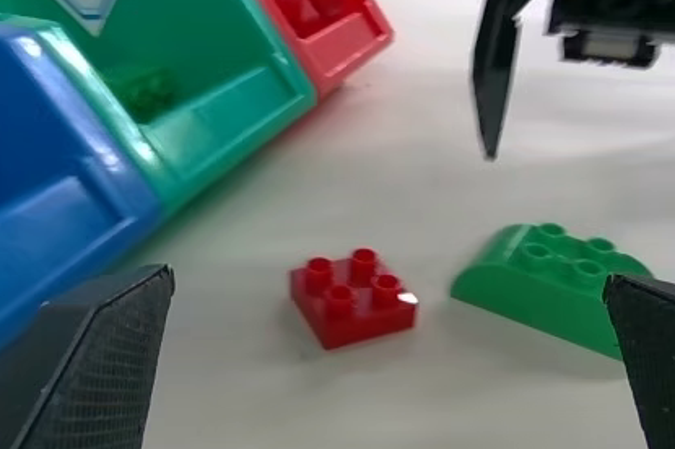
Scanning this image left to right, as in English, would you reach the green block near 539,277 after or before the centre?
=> after
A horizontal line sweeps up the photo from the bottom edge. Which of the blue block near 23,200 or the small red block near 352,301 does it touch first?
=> the small red block
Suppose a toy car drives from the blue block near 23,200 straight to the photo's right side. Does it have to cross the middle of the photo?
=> yes
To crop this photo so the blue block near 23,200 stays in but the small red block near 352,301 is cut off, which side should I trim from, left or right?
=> right
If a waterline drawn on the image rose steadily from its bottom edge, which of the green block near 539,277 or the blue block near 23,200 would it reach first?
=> the green block
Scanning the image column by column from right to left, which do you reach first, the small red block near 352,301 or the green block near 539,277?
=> the green block
